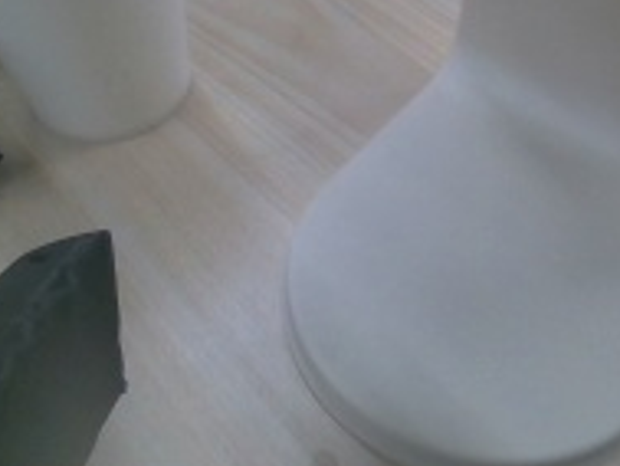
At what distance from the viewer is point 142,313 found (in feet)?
0.636

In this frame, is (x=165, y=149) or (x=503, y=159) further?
(x=165, y=149)

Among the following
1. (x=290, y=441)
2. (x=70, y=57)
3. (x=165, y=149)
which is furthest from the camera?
(x=165, y=149)

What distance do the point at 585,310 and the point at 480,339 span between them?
0.029m

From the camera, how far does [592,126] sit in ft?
0.677

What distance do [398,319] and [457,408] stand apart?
2.7 cm

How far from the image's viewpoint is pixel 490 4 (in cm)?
21.2

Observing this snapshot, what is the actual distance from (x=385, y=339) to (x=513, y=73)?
0.317ft

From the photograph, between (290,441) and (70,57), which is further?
(70,57)

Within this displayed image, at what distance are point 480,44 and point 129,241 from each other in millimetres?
123

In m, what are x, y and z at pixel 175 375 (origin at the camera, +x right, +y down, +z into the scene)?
(-0.034, 0.036, 0.183)

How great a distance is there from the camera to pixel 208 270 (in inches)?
7.91

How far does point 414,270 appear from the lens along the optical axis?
187 mm

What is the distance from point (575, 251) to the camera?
0.616 ft

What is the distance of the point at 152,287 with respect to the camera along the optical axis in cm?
19.9

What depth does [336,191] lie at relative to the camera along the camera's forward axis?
0.670 ft

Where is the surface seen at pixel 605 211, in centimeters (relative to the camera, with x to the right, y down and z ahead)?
(8.1, -0.6, 19.4)

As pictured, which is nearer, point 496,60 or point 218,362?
point 218,362

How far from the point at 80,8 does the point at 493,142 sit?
0.122m

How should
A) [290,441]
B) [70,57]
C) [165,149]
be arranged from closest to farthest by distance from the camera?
[290,441]
[70,57]
[165,149]

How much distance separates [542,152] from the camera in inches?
8.13

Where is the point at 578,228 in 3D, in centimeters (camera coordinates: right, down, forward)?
(7.3, -0.1, 19.2)
